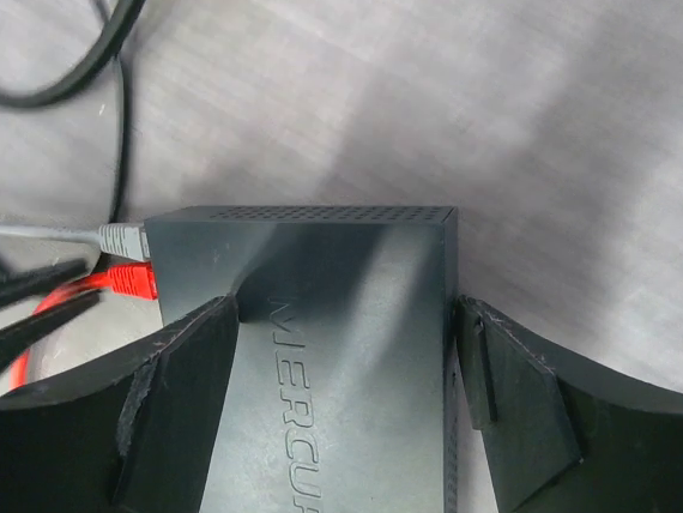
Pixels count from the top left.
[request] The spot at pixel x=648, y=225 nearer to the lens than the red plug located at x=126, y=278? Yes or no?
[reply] Yes.
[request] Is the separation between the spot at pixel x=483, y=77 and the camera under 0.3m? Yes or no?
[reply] Yes.
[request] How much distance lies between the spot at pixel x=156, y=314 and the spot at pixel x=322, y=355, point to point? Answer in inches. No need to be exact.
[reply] 4in.
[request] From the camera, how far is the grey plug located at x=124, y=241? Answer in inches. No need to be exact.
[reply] 7in.
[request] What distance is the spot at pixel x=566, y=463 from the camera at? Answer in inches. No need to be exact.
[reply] 3in.
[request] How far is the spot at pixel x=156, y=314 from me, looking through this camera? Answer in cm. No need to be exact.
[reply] 20cm.
